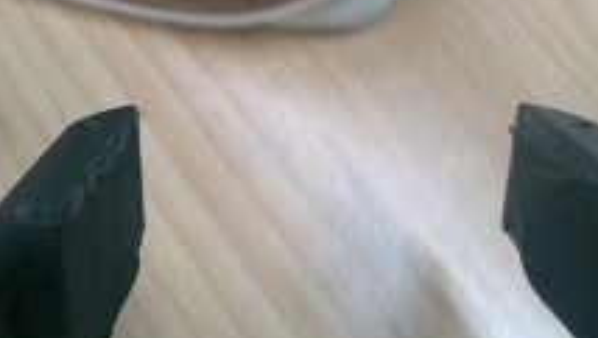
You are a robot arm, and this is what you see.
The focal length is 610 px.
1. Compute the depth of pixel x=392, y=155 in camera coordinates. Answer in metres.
0.152 m.
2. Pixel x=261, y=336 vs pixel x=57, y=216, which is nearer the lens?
Pixel x=57, y=216.
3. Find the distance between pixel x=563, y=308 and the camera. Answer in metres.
0.089 m.
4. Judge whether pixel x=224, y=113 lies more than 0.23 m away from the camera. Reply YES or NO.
NO.
